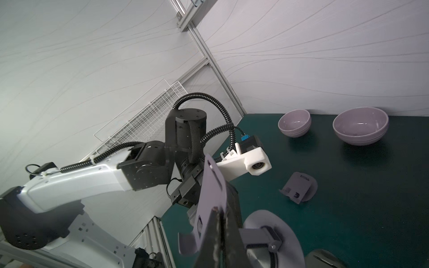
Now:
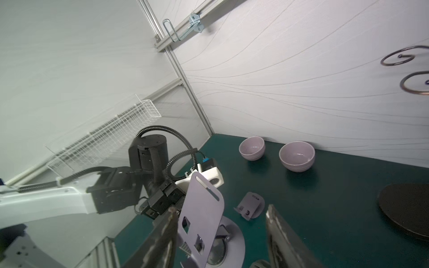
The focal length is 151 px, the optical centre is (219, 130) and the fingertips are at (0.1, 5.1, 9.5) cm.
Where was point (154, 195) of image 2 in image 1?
[186, 181]
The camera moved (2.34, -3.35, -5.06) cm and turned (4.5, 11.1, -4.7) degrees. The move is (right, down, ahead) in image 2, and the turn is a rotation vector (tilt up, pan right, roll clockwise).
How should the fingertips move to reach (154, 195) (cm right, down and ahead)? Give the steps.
In image 1: (186, 181)
Lens distortion: small, but non-square pixels can throw off triangulation
Estimated depth ≈ 25.7 cm
Right of the camera ≈ -11.1 cm
Down from the camera ≈ 10.3 cm
From the fingertips = (right, down, depth) - fingertips = (-11.1, 10.3, 25.7) - (0.1, 5.1, 9.5) = (-11.2, 5.2, 16.2) cm
Between the fingers? no
